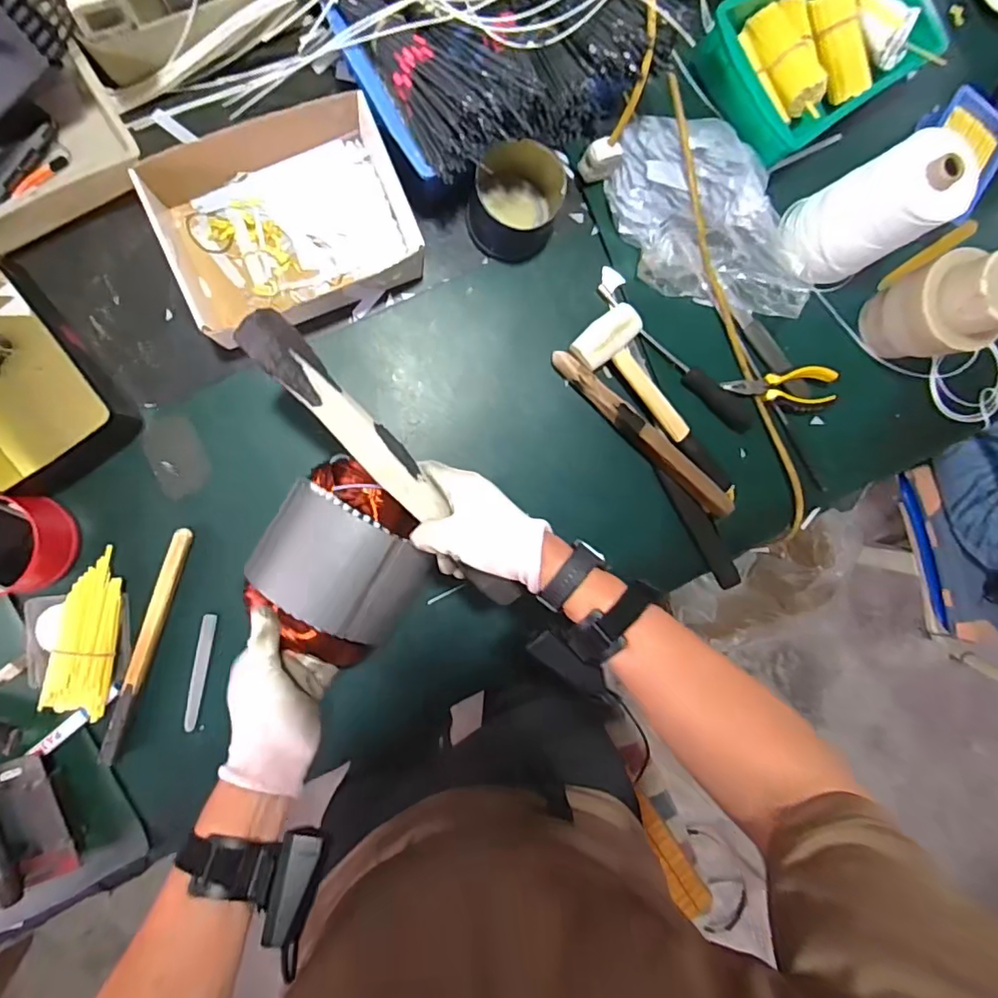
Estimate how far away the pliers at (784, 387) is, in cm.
66.9
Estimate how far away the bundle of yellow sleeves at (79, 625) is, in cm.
56.9
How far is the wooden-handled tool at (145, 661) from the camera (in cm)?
58.9
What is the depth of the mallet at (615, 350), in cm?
64.3
